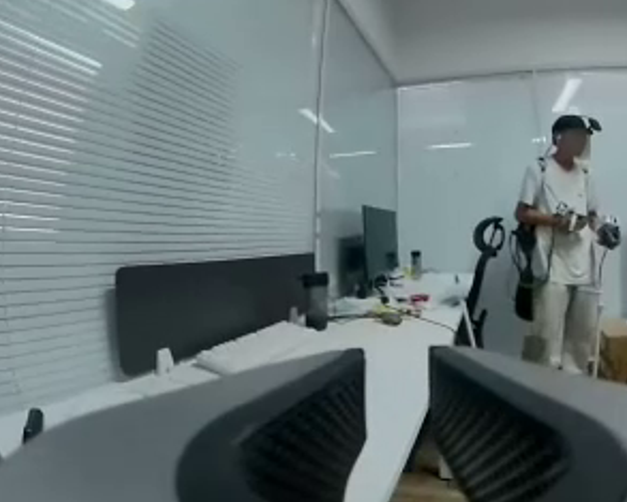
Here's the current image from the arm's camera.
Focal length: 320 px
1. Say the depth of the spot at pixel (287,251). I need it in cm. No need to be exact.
124cm or so.
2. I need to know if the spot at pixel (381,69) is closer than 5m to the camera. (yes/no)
Yes
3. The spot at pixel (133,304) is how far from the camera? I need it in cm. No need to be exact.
Around 69cm.
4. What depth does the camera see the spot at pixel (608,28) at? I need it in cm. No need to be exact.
It's roughly 140cm from the lens.
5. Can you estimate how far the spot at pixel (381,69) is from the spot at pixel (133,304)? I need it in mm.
About 2175mm.
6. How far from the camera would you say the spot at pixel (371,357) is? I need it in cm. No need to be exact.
I'd say 82cm.
